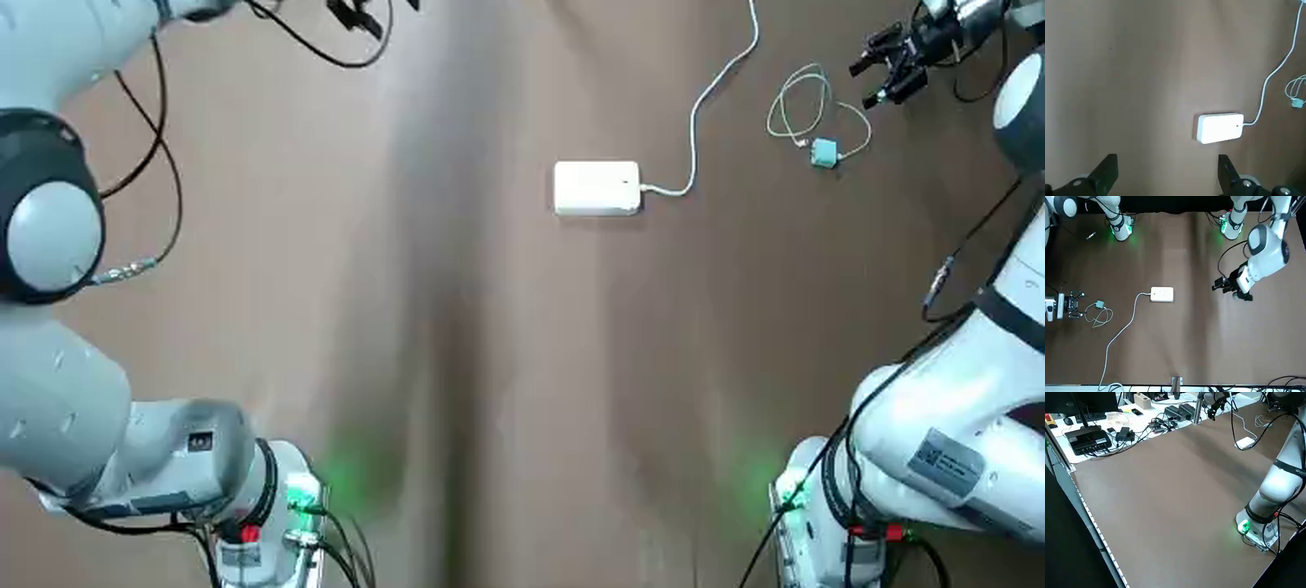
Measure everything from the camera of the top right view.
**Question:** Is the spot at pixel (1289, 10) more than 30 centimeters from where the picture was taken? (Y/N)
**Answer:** Y

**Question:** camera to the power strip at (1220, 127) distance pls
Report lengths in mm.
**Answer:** 562 millimeters or so.

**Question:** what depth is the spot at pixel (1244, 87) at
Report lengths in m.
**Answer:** Looks like 0.638 meters.

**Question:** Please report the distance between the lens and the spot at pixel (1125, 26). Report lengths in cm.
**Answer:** Looks like 39.9 centimeters.

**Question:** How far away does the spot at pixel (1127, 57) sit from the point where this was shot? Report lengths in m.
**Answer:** Maybe 0.410 meters.

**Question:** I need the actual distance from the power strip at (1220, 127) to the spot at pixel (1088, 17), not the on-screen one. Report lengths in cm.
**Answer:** That's roughly 46.2 centimeters.

